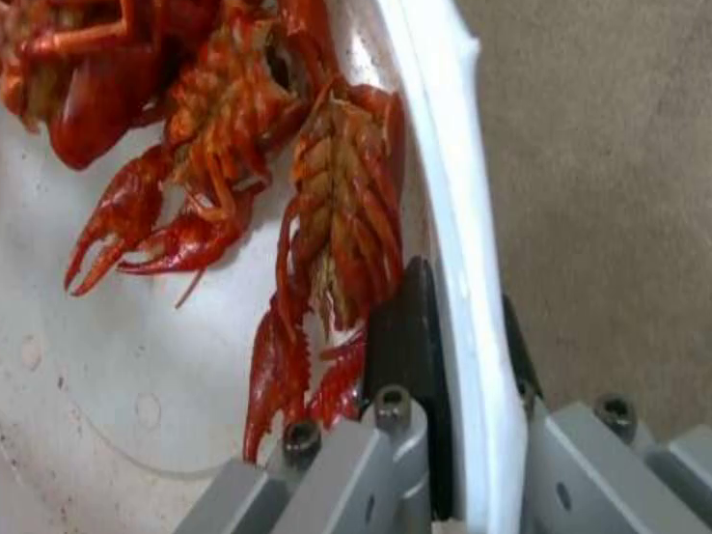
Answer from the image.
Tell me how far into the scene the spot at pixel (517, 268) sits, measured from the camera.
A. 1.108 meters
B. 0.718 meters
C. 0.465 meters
B.
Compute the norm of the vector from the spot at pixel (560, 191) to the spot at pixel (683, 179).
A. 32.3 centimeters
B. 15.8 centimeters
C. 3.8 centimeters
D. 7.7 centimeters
B.
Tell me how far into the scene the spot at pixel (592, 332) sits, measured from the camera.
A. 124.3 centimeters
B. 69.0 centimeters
B.
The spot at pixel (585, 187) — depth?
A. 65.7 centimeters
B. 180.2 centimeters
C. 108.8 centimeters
A.
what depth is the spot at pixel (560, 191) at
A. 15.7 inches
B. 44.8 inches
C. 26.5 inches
C.
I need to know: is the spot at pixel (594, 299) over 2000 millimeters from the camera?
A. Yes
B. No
B.
